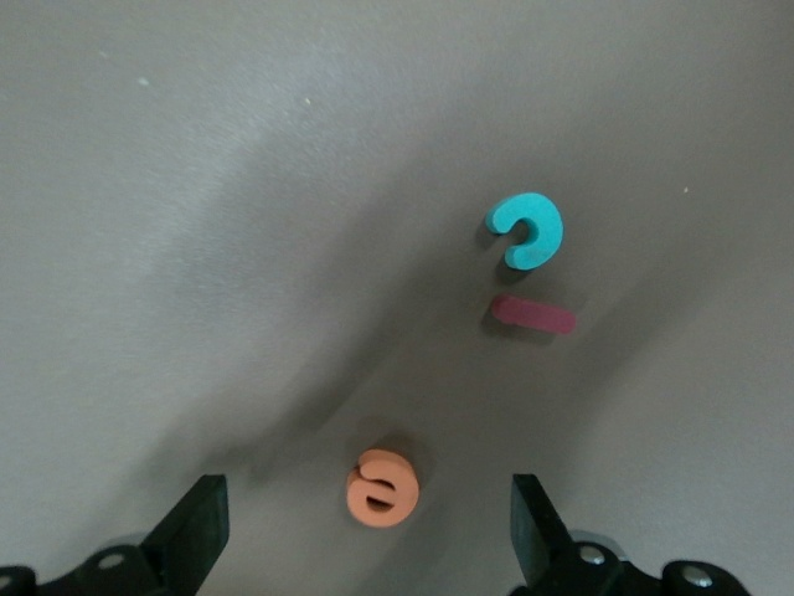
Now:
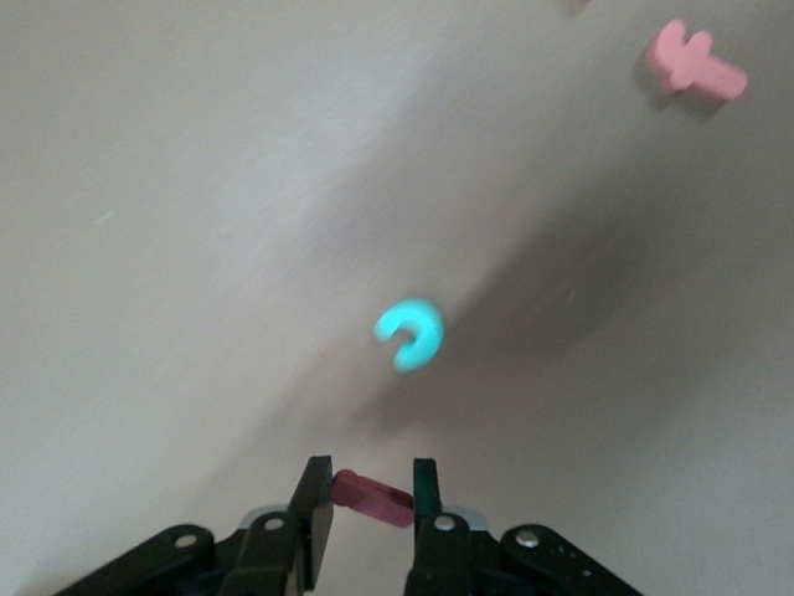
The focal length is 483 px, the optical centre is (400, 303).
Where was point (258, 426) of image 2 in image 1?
[333, 359]
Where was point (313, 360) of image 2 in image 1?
[406, 270]
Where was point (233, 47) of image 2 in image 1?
out of view
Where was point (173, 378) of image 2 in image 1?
[224, 300]
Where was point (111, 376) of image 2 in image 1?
[137, 302]
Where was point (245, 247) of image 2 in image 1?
[330, 127]
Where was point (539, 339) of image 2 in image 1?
[652, 240]
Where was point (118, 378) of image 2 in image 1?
[147, 303]
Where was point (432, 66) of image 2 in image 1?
out of view
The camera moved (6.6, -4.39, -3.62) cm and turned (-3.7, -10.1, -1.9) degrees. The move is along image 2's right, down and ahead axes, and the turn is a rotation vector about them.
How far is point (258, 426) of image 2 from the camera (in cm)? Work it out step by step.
Match in image 1: (333, 359)
Lens distortion: small
Corrected for the turn = (333, 359) rotated by (3.7, 10.1, 1.9) degrees = (417, 326)
Disparity in x = 417 − 258 = 159 px
Pixels from centre = 417 − 400 = 17 px
Depth = (focal length × move right − pixels from centre × move ahead) / disparity = (483 × 6.6 − 17 × (-3.62)) / 159 = (3187.8 − (-61.54)) / 159 = 3249.34 / 159 = 20.4 cm
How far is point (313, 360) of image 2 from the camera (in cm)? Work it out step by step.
Match in image 1: (406, 270)
Lens distortion: small
Corrected for the turn = (406, 270) rotated by (3.7, 10.1, 1.9) degrees = (494, 239)
Disparity in x = 494 − 313 = 181 px
Pixels from centre = 494 − 400 = 94 px
Depth = (focal length × move right − pixels from centre × move ahead) / disparity = (483 × 6.6 − 94 × (-3.62)) / 181 = (3187.8 − (-340.28)) / 181 = 3528.08 / 181 = 19.5 cm
